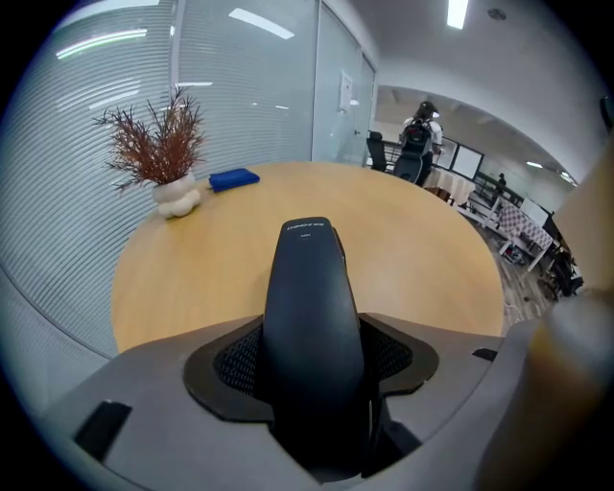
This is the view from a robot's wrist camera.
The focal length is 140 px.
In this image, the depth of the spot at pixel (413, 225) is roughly 10 inches.
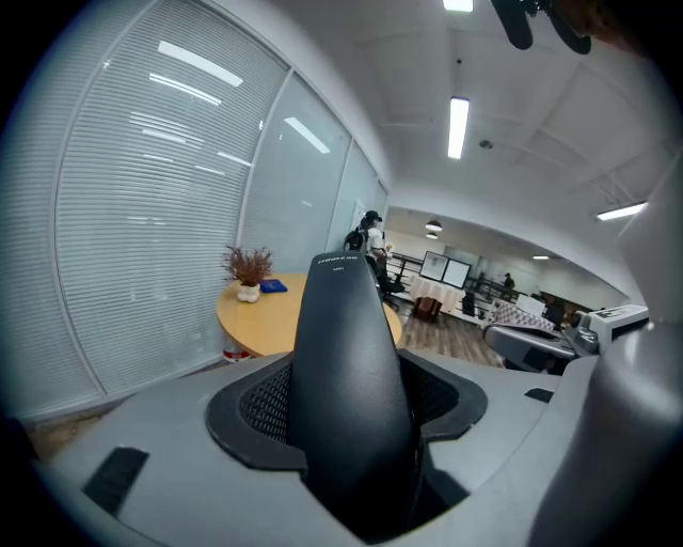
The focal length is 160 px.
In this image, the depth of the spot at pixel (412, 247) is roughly 171 inches.
